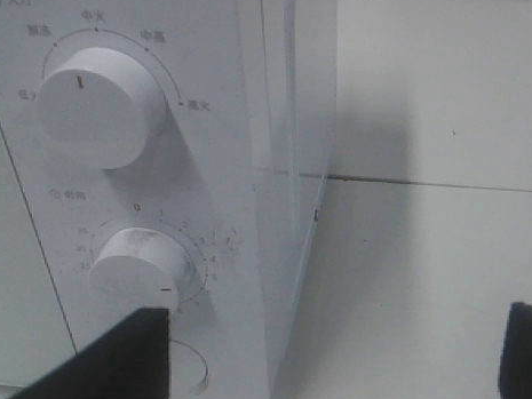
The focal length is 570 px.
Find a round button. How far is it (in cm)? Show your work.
Location: (101, 105)
Opposite edges: (60, 149), (142, 67)
Size in the image = √((142 − 60)² + (149 − 67)²) = 116 px
Actual size ≈ 4.0 cm
Distance = focal length × actual size / size in the image = 570 × 4.0 / 116 = 19.7 cm
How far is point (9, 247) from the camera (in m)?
0.247
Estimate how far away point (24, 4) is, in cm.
18.7
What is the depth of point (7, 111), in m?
0.210
